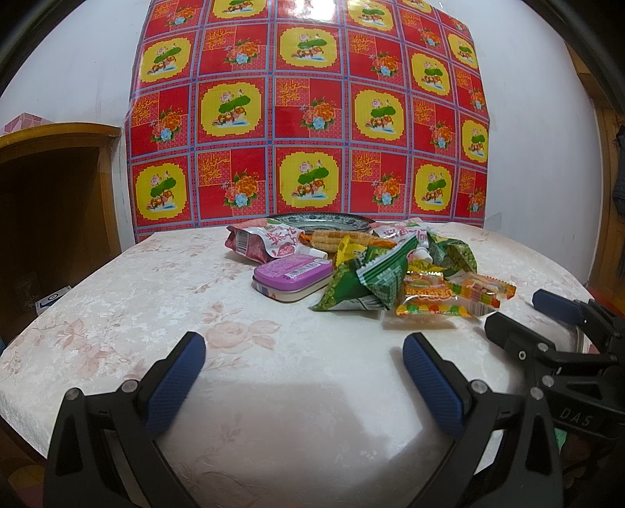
depth at pixel (417, 176) = 46.1 centimeters
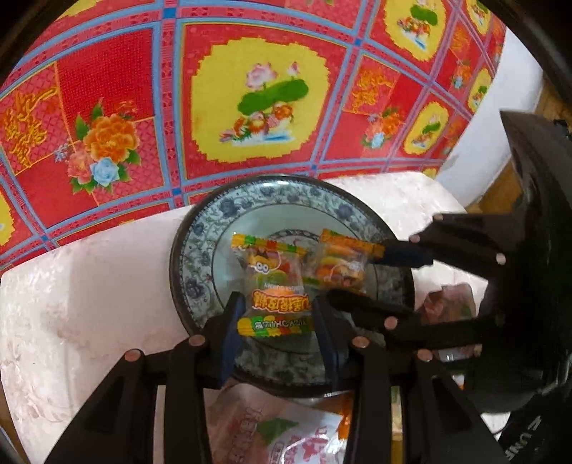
depth at pixel (242, 306) = 10.5 centimeters
